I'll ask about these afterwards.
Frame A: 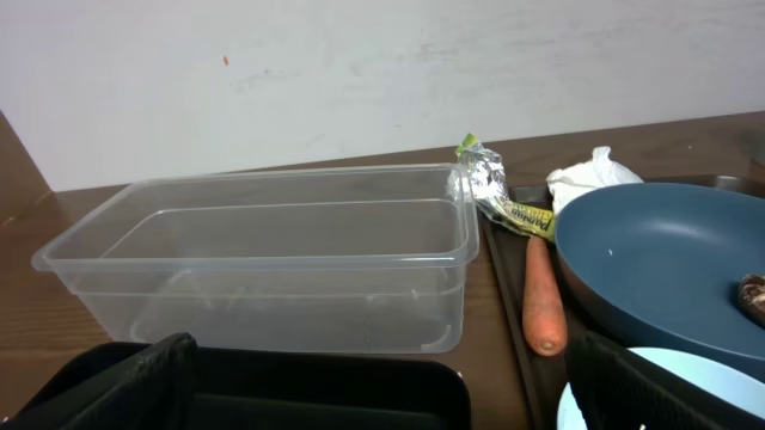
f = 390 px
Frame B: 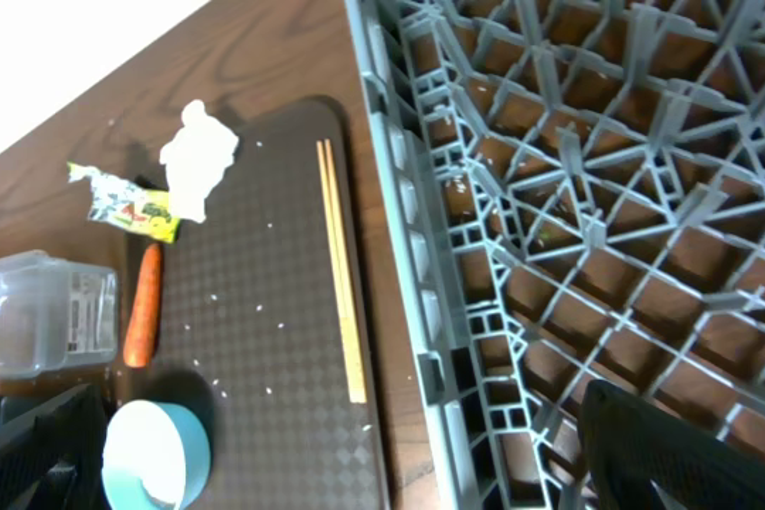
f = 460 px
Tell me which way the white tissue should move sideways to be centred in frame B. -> right
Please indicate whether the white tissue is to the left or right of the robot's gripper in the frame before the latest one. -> right
